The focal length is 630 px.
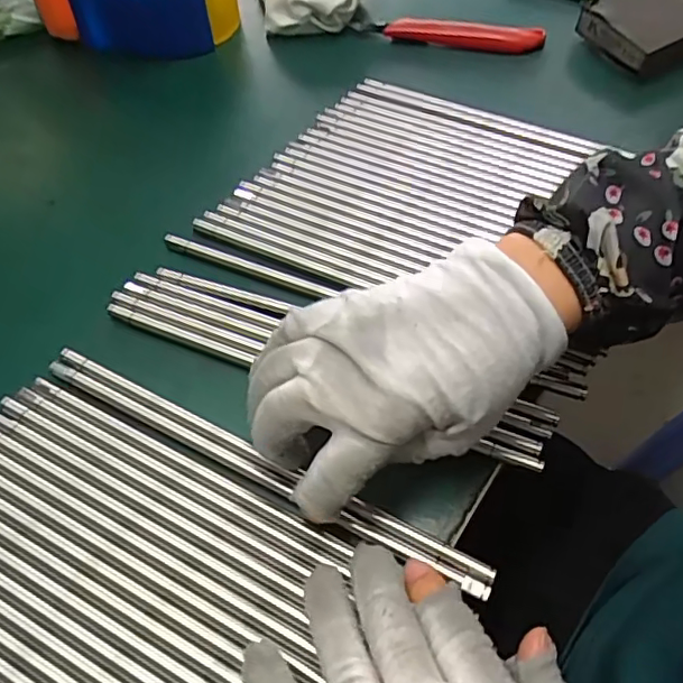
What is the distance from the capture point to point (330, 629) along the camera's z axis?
237 mm

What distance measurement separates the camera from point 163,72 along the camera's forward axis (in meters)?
0.500

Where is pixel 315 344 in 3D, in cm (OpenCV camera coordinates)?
(-1.0, 0.1, 26.5)

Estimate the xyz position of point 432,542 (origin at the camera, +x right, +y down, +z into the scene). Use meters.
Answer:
(0.040, 0.088, 0.273)

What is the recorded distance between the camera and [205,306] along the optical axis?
35.5cm

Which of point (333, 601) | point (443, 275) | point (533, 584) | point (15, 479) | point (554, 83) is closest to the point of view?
point (333, 601)

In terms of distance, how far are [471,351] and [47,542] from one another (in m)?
0.205

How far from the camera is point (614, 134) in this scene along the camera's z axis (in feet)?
1.490

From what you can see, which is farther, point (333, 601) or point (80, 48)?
point (80, 48)

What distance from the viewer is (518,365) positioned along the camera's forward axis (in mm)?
251

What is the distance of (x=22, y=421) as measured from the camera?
32.3 centimetres

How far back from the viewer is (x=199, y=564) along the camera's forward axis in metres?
0.278

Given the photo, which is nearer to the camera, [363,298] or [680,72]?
[363,298]

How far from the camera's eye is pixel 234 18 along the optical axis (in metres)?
0.502

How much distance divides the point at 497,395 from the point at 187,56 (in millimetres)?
391

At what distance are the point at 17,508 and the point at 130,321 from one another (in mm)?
108

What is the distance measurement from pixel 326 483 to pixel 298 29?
384 millimetres

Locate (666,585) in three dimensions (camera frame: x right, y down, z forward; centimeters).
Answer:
(17.7, 13.3, 32.9)

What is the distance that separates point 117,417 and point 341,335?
0.430ft

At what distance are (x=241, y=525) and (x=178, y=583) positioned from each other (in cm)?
3.4

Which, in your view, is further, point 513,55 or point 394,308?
point 513,55

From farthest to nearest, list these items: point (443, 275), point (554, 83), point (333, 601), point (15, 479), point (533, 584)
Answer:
point (554, 83) → point (533, 584) → point (15, 479) → point (443, 275) → point (333, 601)

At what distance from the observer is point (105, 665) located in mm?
259
